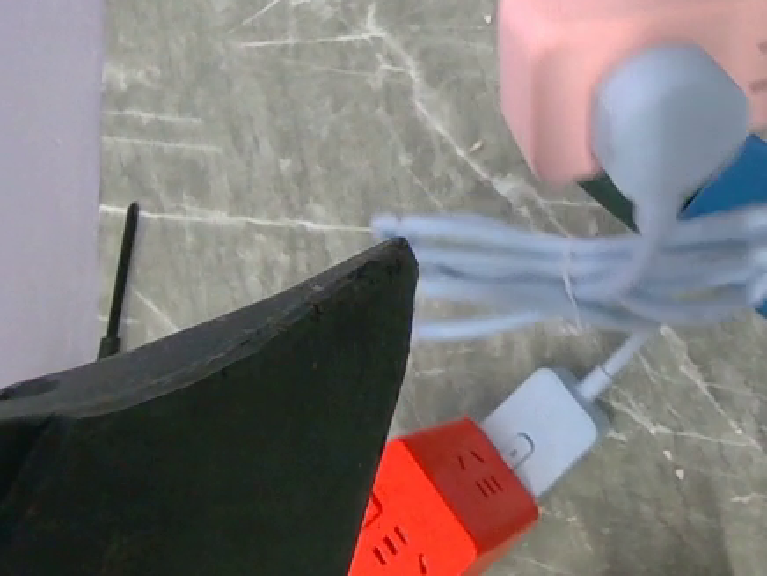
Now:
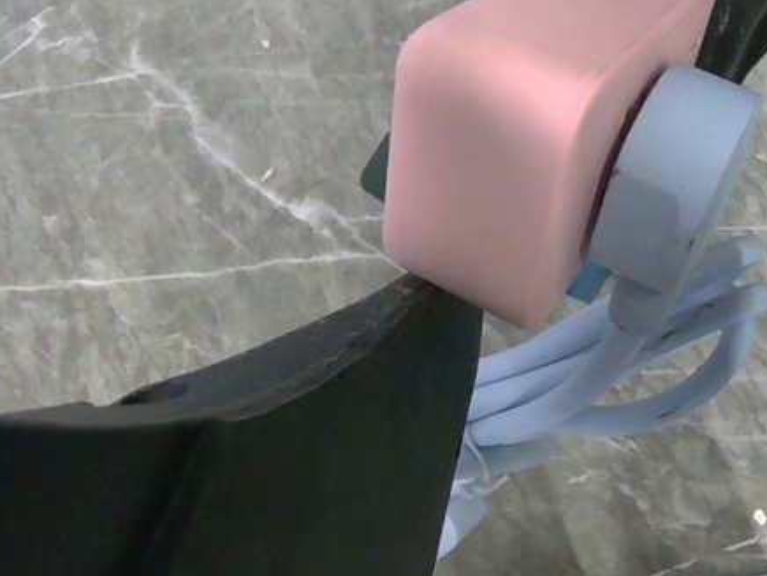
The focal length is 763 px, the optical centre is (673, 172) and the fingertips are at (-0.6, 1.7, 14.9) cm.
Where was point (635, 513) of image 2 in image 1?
out of view
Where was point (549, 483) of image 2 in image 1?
[712, 497]
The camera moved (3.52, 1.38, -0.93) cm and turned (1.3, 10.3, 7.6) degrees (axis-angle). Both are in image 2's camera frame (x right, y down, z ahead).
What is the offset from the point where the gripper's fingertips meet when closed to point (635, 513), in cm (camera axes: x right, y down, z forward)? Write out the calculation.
Match in image 1: out of view, so can't triangulate
Estimated depth ≈ 36.7 cm
Right of the camera = (x - centre x) * depth / focal length = (635 - 673) * 36.7 / 763 = -1.8 cm
Down from the camera = (y - centre y) * depth / focal length = (513 - 172) * 36.7 / 763 = 16.4 cm
From the fingertips = (right, down, depth) - fingertips = (-1.8, 16.4, 36.7) - (-0.6, 1.7, 14.9) = (-1.2, 14.7, 21.8) cm
Would the fingertips close on that exact spot? no
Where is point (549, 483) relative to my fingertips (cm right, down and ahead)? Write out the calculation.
Match in image 1: (712, 497)
Lens distortion: small
Corrected for the turn = (712, 497) rotated by (-1.3, -10.3, -7.6) degrees = (619, 519)
Shift in x = 619 - 549 = 70 px
Pixels from centre = 619 - 673 = -54 px
Depth = (focal length * move right - pixels from centre * move ahead) / shift = (763 * 3.52 - (-54) * (-0.93)) / 70 = (2685.76 - 50.22) / 70 = 2635.54 / 70 = 37.7 cm
Right of the camera ≈ -6.2 cm
Down from the camera ≈ 15.5 cm
From the fingertips = (right, down, depth) - fingertips = (-6.2, 15.5, 37.7) - (-0.6, 1.7, 14.9) = (-5.6, 13.8, 22.8) cm
Would the fingertips close on that exact spot? no
